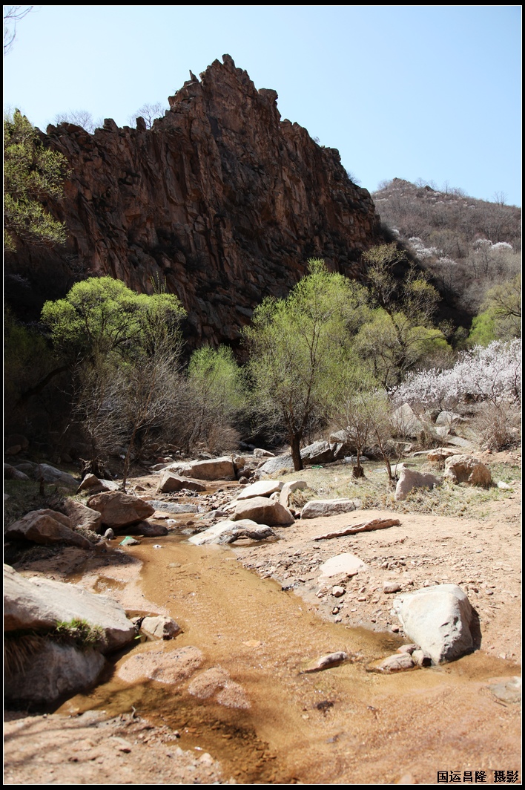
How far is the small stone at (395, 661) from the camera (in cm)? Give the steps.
Endpoints: (375, 668), (413, 661)
True span ≈ 33.5 cm
Span in pixels = √((413 − 375)² + (668 − 661)²) = 39 px
Focal length ≈ 430 px
Depth = focal length × true span / span in pixels = 430 × 33.5 / 39 = 369.4 cm
